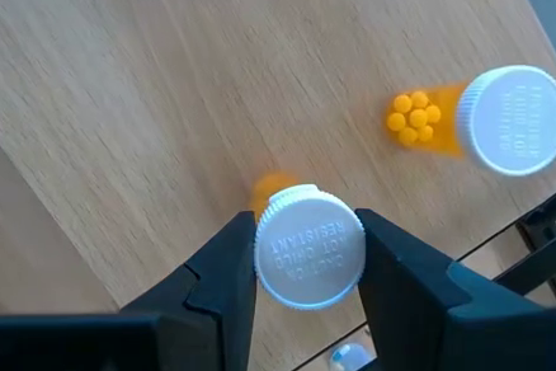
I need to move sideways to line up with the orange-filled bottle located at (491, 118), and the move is 41 mm to the right.
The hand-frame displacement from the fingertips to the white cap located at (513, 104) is 46 mm to the right, 33 mm up and 2 mm back.
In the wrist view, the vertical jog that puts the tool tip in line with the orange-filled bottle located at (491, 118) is 30 mm up.
